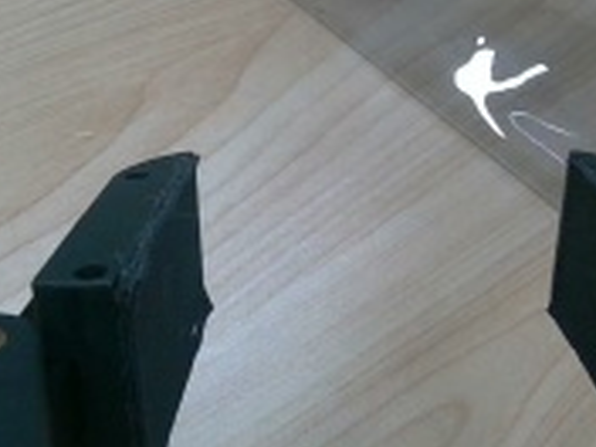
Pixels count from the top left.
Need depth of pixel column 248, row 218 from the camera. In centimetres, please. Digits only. 19.0
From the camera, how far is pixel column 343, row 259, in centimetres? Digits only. 18.2
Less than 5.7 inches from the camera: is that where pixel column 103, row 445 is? Yes.
